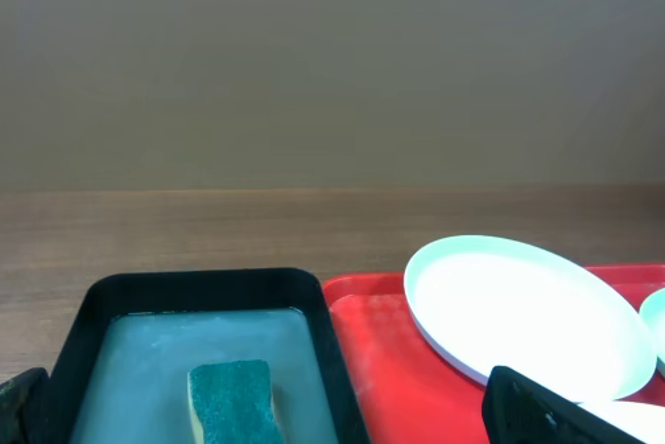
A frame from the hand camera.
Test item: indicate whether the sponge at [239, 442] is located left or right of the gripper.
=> left
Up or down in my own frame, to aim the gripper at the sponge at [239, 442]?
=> down
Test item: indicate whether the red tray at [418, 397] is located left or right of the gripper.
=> right
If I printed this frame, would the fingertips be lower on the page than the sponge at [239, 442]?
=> no
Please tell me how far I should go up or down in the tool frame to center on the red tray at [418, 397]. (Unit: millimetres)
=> down: 159mm
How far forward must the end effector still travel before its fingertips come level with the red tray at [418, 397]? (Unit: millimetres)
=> 150mm
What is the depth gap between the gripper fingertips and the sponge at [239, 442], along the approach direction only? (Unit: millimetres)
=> 92mm
